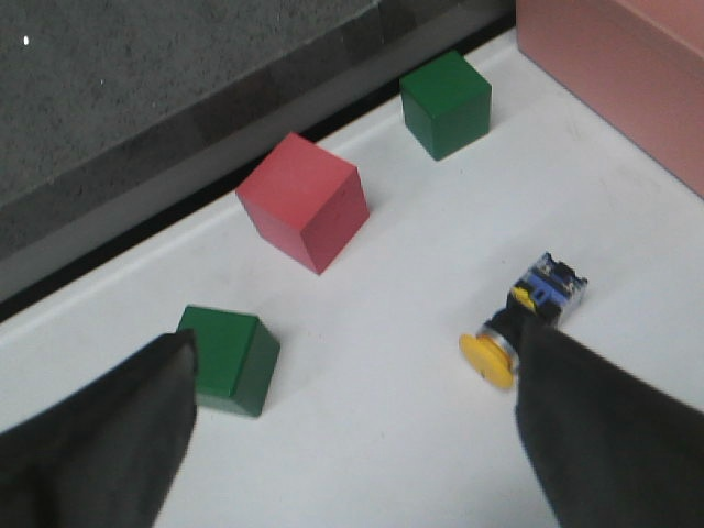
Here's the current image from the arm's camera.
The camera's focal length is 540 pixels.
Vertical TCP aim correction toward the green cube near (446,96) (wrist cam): up
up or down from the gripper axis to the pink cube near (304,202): down
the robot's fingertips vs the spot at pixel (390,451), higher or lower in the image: higher
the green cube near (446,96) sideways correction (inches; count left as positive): -3
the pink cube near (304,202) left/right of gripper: left
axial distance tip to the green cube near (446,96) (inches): 11
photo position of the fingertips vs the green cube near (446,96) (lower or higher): lower
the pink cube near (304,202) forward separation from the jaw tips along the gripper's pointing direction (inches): 9
